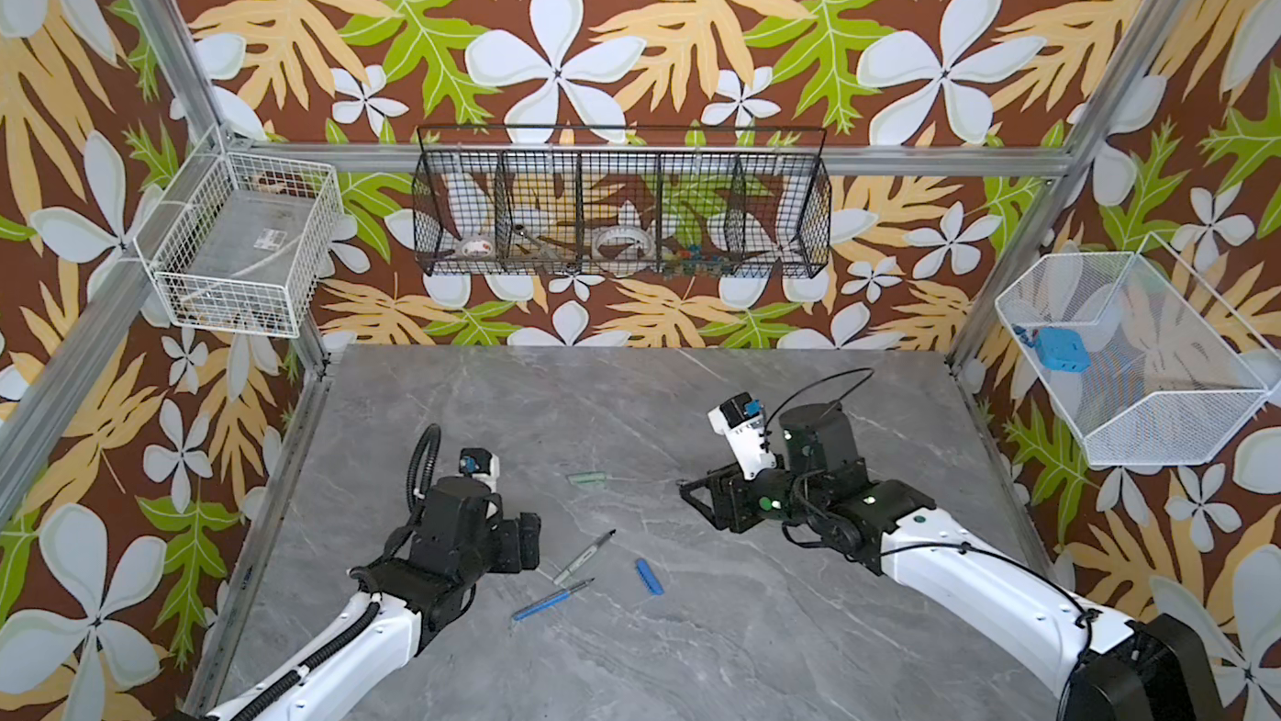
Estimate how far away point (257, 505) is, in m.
1.080
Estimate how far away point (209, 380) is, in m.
0.941
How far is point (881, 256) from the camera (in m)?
1.105
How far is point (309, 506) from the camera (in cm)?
103.9
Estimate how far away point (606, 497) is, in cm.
104.8
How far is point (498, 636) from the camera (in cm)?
90.7
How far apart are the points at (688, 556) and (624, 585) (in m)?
0.108
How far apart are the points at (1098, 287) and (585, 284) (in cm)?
74.8
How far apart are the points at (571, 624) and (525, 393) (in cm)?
44.0
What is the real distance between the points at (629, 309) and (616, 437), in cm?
23.2
